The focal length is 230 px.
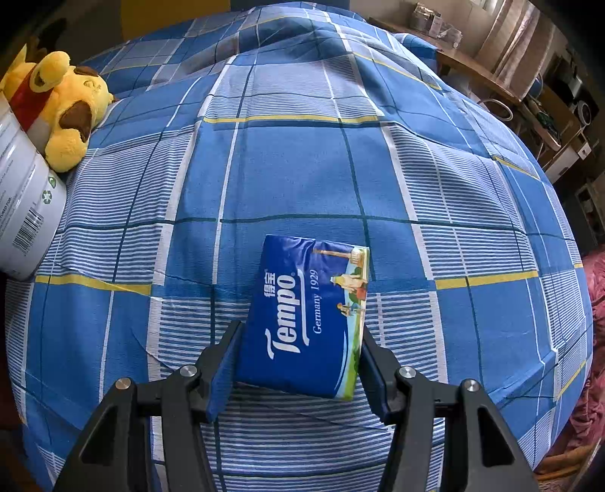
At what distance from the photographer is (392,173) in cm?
16.6

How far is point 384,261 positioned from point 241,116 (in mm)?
178

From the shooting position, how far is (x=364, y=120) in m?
0.182

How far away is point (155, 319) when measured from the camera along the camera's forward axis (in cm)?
11.6

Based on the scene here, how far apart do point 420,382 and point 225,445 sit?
102mm

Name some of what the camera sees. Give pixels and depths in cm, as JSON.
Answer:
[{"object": "bed", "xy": [378, 170], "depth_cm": 16.5}]

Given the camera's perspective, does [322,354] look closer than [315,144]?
Yes

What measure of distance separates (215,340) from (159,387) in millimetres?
50

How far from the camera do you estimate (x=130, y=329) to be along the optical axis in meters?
0.111

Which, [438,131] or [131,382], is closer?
[131,382]

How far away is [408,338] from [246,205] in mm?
132

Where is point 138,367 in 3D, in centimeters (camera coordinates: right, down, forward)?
(-9.3, 6.1, 10.4)

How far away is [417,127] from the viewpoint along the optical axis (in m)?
0.194

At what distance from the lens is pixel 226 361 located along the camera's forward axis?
83 millimetres

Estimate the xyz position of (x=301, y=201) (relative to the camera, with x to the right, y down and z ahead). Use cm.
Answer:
(0.3, -4.2, 15.1)

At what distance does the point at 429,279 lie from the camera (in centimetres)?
13.6

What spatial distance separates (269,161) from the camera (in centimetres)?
16.2

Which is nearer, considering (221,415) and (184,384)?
(184,384)
